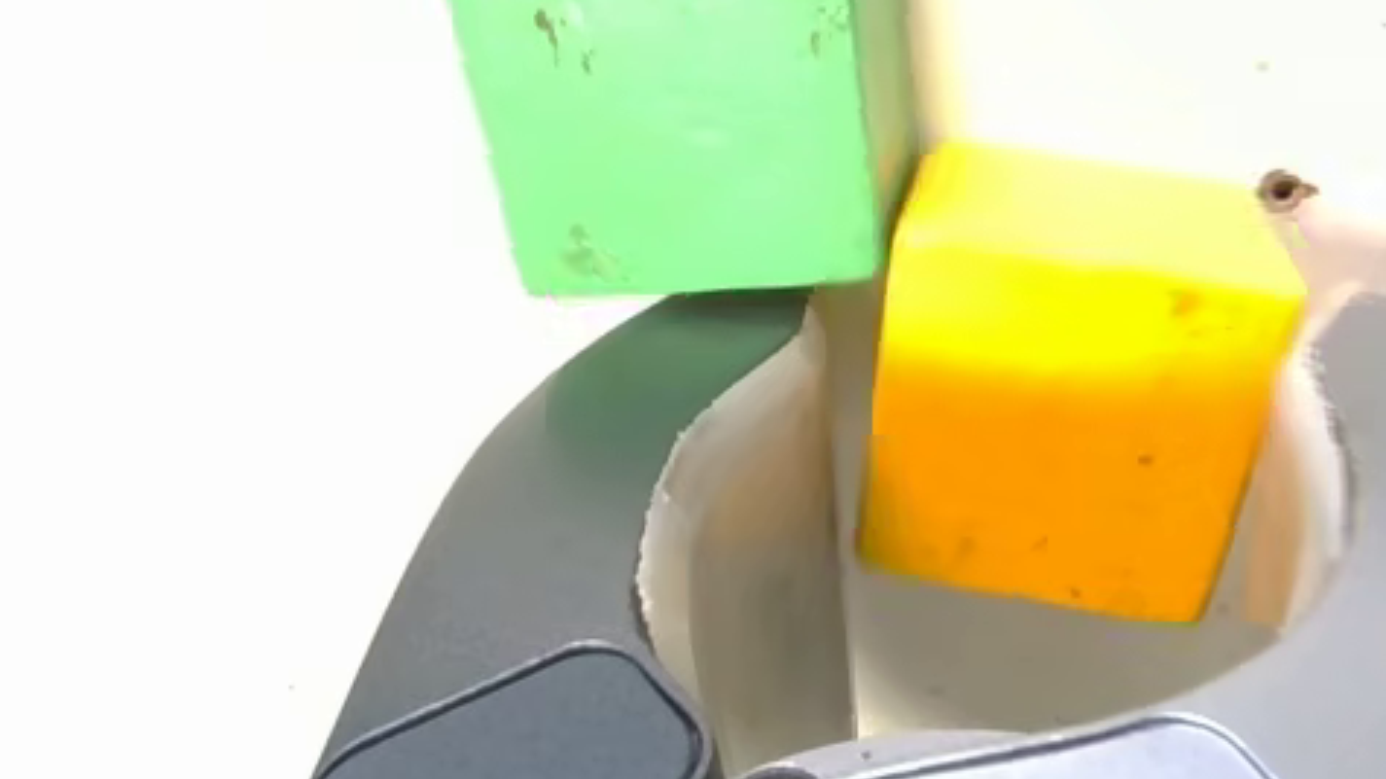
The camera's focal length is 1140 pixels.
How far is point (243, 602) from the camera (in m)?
0.201
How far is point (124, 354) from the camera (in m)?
0.183
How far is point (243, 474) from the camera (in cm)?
18.9
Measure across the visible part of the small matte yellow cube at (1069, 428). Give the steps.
Real size ≈ 4.9 cm
Edges: (1039, 599), (1117, 169)
Apparent size = sqrt((1117 - 1039)^2 + (599 - 169)^2) = 437 px
